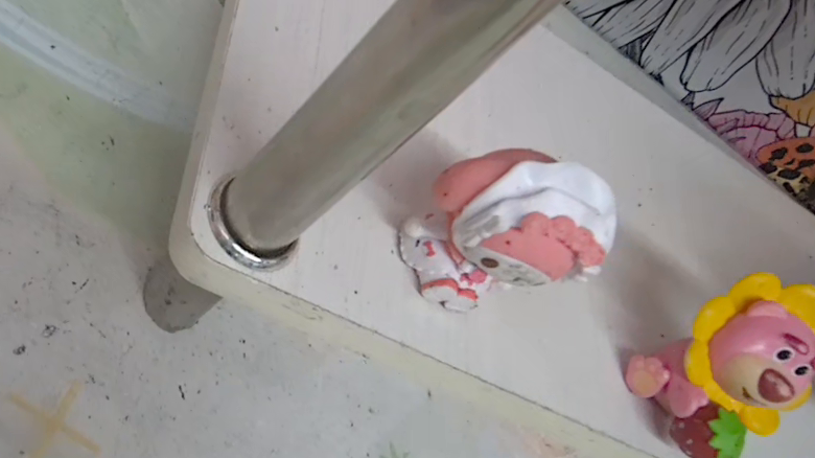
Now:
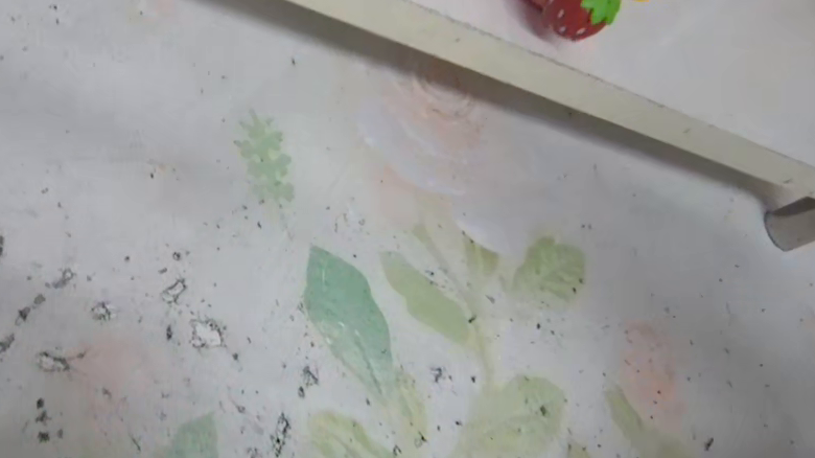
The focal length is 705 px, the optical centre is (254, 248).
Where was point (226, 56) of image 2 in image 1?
[375, 390]
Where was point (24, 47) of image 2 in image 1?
[218, 382]
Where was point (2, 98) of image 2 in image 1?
[196, 432]
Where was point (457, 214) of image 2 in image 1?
out of view
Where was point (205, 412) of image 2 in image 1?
out of view
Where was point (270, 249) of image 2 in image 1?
out of view
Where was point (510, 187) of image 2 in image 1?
out of view
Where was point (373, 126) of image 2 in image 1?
out of view
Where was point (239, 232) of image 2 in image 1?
out of view
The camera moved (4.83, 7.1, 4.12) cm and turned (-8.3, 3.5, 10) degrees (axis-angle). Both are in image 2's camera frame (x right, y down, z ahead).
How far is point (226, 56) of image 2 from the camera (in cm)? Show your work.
In image 1: (375, 390)
Lens distortion: small, but non-square pixels can throw off triangulation
Estimated depth: about 26.2 cm
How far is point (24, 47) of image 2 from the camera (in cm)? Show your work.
In image 1: (218, 382)
Lens distortion: small, but non-square pixels can throw off triangulation
Estimated depth: about 22.4 cm
